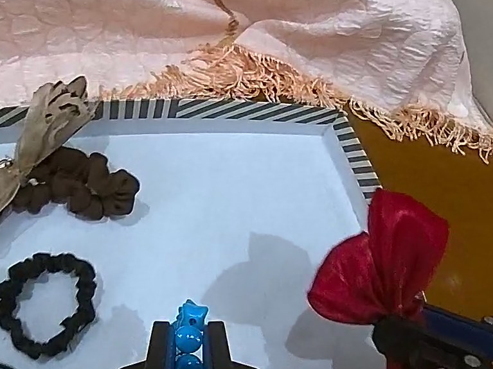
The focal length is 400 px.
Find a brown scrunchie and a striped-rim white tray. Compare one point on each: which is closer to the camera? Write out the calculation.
Brown scrunchie: pixel (88, 184), depth ≈ 23.3 cm
Striped-rim white tray: pixel (255, 110), depth ≈ 30.1 cm
Depths: 23.3 < 30.1
Closer: brown scrunchie
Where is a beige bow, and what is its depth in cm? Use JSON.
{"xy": [24, 162], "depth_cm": 21.8}
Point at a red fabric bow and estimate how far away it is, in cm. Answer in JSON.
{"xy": [377, 264], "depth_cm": 15.9}
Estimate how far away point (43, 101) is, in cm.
21.1
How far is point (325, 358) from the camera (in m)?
0.245
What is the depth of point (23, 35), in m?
0.292
